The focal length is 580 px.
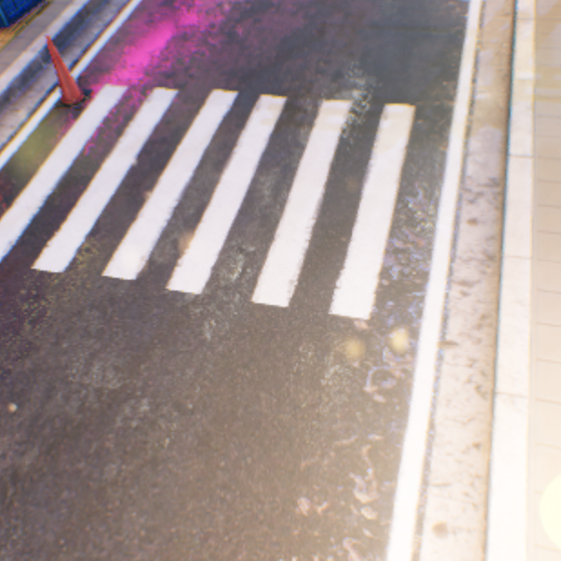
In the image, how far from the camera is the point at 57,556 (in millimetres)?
3950

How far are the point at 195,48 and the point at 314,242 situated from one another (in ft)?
13.8

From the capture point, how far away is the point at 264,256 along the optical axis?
18.4ft

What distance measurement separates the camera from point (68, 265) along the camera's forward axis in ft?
18.9

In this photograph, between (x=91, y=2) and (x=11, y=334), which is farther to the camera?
(x=91, y=2)

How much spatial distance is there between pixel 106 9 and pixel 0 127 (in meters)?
3.09

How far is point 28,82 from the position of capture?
8.06 m

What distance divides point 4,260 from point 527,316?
496 centimetres

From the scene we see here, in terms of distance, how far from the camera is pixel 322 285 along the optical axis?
17.4ft

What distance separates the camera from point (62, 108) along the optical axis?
7.63m

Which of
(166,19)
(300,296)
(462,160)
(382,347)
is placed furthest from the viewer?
(166,19)

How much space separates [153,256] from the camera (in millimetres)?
5740

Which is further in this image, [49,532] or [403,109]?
[403,109]

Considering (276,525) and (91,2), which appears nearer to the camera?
(276,525)

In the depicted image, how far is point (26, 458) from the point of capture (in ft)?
14.6

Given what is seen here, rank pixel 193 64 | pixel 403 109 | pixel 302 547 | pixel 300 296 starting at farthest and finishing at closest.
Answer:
pixel 193 64 > pixel 403 109 > pixel 300 296 > pixel 302 547

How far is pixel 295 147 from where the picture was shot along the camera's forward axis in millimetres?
6642

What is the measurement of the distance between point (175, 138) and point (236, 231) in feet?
5.96

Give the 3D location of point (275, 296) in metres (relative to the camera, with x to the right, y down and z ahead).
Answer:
(-0.05, 0.16, 5.26)

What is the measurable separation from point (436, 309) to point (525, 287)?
2.41 feet

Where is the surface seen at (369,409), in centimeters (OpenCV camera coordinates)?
(69, 101, 444)

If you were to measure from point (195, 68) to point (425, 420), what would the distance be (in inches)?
228

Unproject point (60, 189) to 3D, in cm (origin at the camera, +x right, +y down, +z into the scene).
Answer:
(-245, -100, 656)
